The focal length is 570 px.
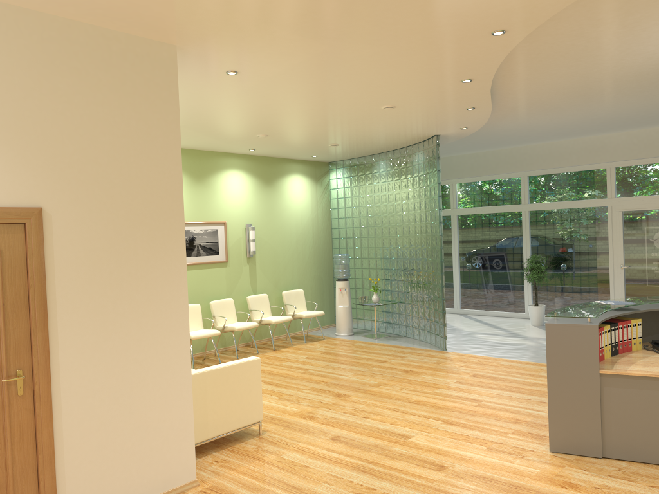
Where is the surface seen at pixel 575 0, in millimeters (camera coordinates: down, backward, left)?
(-1619, -3744, -1615)

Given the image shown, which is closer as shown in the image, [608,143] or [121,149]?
[121,149]

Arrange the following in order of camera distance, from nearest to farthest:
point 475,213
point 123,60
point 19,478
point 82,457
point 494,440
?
1. point 19,478
2. point 82,457
3. point 123,60
4. point 494,440
5. point 475,213

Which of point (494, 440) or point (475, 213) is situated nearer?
point (494, 440)

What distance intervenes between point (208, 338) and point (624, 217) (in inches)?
302

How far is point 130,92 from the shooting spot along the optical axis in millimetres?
4020

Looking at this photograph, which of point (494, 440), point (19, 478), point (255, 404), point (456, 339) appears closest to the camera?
point (19, 478)

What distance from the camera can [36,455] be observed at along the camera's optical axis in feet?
11.6

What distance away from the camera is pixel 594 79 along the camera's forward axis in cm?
640

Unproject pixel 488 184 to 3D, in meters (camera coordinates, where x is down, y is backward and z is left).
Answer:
(-1.32, -12.14, -3.39)

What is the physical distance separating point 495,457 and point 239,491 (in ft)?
6.84

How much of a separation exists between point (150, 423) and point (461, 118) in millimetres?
5469

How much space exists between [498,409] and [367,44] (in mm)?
3862

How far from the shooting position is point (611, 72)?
20.1 feet

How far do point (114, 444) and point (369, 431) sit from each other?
7.93 feet

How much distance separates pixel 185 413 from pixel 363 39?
10.3 ft

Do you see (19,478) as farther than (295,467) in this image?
No

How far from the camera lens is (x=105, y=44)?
389 centimetres

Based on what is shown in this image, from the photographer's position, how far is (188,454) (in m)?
4.32

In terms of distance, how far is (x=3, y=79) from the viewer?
3.42 m

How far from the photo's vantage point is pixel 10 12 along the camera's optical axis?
3.45 metres

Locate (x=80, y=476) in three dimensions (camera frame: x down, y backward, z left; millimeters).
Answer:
(1495, -3718, 1625)

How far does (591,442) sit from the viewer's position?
4584 millimetres
